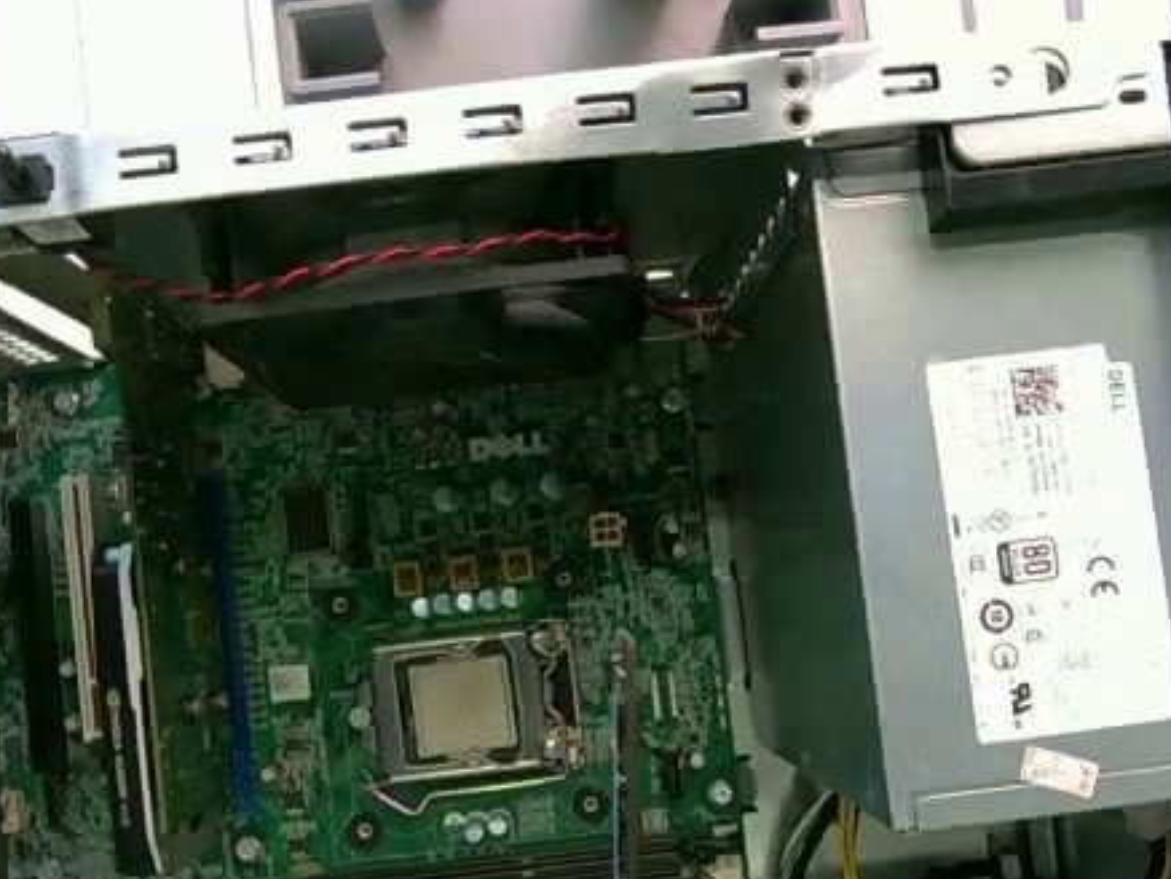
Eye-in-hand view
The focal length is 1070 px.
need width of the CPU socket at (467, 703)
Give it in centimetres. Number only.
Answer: 6.5
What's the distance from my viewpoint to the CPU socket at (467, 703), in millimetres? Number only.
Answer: 347
